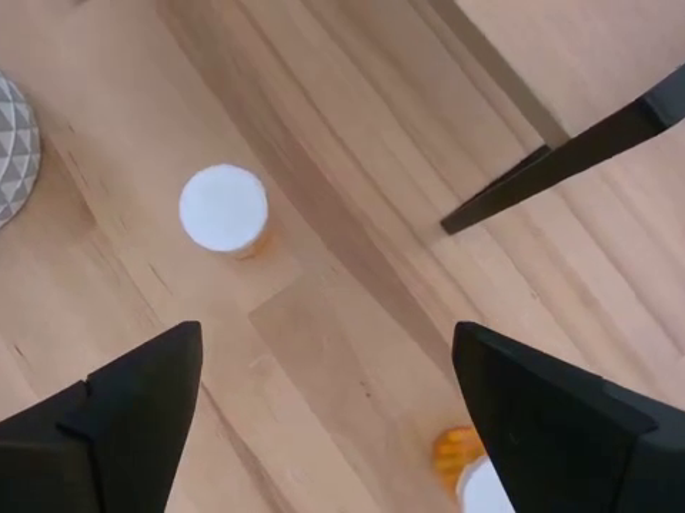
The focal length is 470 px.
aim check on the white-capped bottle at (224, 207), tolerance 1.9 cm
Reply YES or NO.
NO
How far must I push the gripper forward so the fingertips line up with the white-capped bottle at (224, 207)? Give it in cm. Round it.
13 cm
